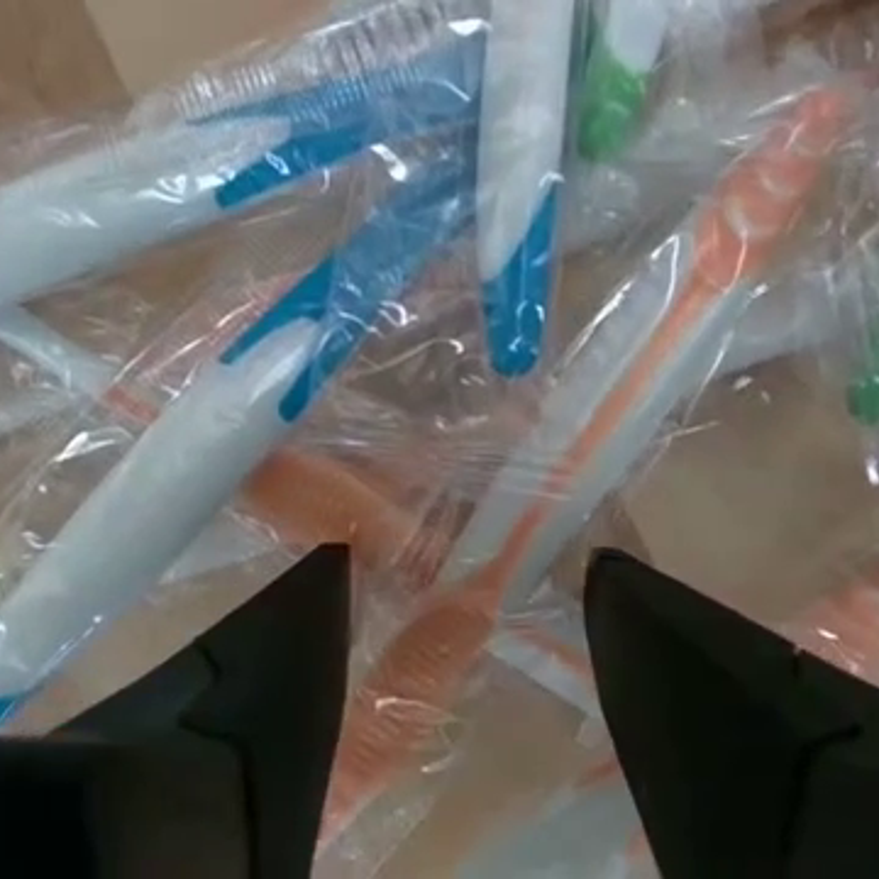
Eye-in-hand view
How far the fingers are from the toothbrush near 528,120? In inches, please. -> 2.3 in.
